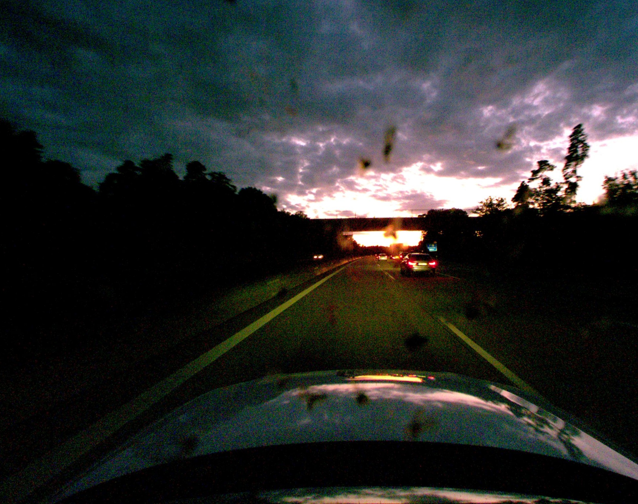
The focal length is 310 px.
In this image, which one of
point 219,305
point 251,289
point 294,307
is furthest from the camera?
point 251,289

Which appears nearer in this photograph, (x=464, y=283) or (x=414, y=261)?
(x=464, y=283)

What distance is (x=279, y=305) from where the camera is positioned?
919cm

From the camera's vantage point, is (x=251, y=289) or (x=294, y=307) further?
(x=251, y=289)

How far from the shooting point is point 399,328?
5.93 metres

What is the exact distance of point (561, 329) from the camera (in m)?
5.41

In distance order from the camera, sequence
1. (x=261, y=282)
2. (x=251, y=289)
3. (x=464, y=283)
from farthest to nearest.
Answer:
(x=464, y=283) > (x=261, y=282) > (x=251, y=289)

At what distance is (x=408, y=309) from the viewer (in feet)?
25.9

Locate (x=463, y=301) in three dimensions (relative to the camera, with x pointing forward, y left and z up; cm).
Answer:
(895, -433, -147)

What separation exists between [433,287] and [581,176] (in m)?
86.0

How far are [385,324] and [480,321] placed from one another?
2006 millimetres

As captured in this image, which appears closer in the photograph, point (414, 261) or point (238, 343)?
point (238, 343)

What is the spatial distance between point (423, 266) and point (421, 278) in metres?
1.20

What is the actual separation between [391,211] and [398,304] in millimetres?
35676

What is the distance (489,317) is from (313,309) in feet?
14.2

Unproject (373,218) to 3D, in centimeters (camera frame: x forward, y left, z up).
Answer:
(4320, -764, 471)

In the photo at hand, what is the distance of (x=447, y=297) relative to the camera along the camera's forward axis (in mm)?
9614

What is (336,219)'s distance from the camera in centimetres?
4403

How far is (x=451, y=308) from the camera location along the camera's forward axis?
7.89m

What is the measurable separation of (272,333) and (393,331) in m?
2.23

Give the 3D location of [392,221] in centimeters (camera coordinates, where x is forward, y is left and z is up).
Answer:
(4377, -1057, 433)

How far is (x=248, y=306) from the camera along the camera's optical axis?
29.1 ft

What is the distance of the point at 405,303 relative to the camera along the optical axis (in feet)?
28.6
